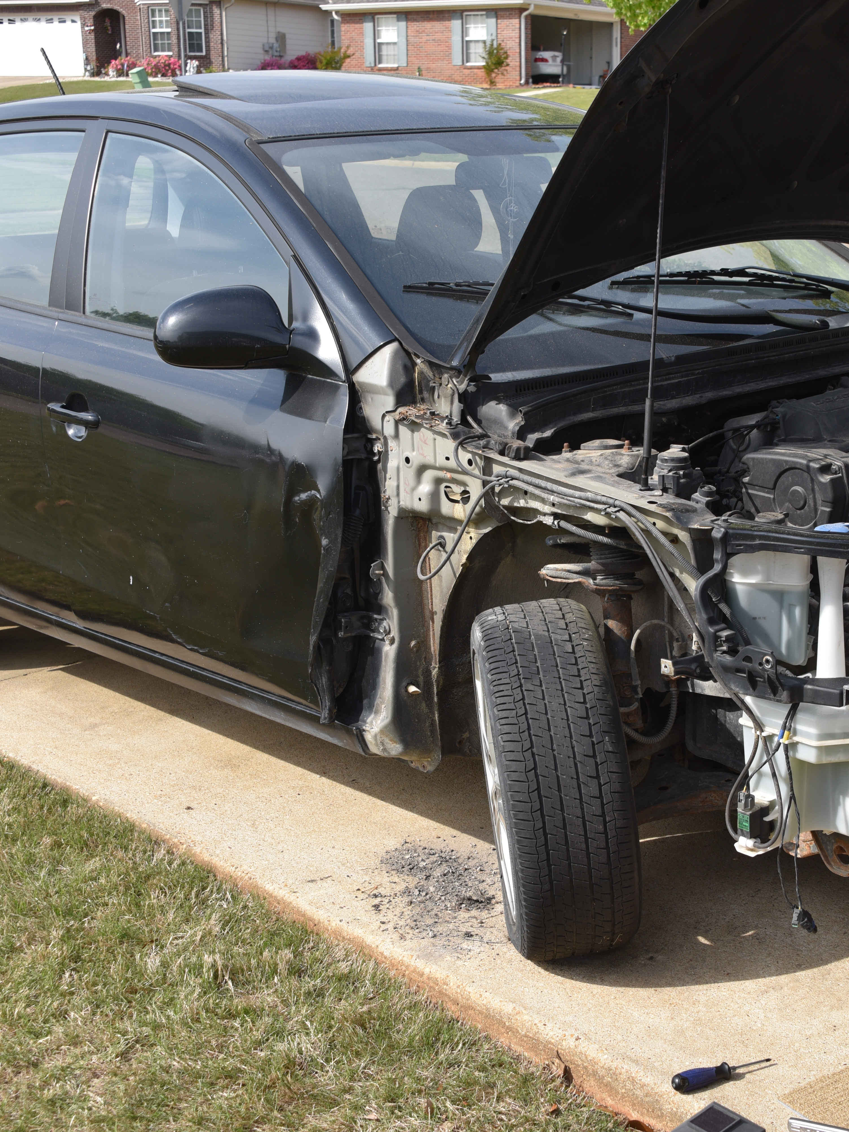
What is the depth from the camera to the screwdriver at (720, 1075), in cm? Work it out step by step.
Edge pixels: (671, 1087), (771, 1058)
Physical size across the line of sight: about 20.8 cm
Size in the image = sqrt((771 - 671)^2 + (1087 - 1058)^2) = 104 px
Focal length: about 1500 px
Depth = focal length * physical size / size in the image = 1500 * 20.8 / 104 = 300.0 cm
